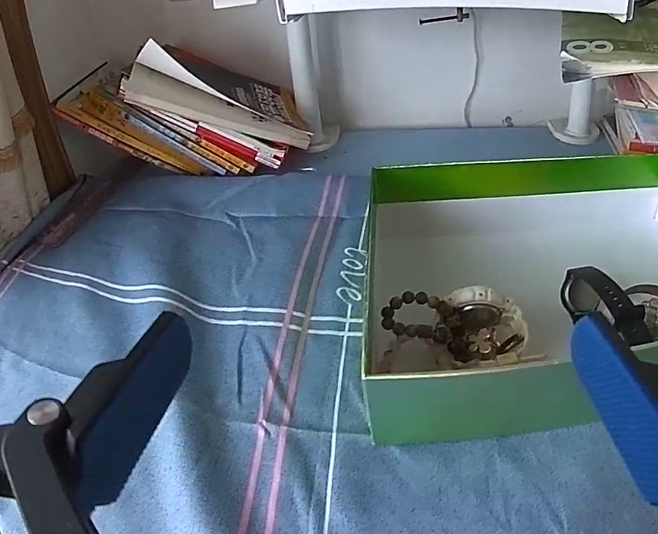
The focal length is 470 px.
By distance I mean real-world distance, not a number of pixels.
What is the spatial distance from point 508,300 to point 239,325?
19.7cm

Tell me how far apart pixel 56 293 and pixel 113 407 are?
396 mm

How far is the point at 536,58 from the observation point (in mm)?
533

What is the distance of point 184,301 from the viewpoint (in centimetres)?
37.7

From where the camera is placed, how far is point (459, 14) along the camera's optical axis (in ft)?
1.547

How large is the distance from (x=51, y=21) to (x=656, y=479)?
2.209ft

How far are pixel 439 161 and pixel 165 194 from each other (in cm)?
32.3

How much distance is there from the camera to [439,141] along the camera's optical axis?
1.888 ft

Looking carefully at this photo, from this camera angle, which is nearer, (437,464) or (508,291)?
(437,464)

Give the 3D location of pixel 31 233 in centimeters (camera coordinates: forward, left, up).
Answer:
(46.9, 34.6, 2.2)

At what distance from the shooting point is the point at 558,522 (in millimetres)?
206

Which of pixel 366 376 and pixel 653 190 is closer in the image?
pixel 366 376

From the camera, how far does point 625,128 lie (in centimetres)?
42.1

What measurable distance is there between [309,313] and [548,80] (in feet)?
1.512

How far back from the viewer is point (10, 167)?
1.354 feet

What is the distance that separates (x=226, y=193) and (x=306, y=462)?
0.320 meters

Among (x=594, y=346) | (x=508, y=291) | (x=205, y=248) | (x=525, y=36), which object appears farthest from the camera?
(x=525, y=36)

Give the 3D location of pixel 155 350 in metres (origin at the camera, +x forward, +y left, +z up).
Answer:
(0.098, 0.038, -0.019)

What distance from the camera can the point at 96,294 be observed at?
1.315ft

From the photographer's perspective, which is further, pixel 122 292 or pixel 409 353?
pixel 122 292

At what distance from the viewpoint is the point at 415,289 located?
0.360 m

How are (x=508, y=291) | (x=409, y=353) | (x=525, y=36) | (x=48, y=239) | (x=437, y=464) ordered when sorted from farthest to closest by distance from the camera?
(x=525, y=36), (x=48, y=239), (x=508, y=291), (x=409, y=353), (x=437, y=464)

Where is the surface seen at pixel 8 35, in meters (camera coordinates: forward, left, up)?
(0.379, 0.359, 0.226)
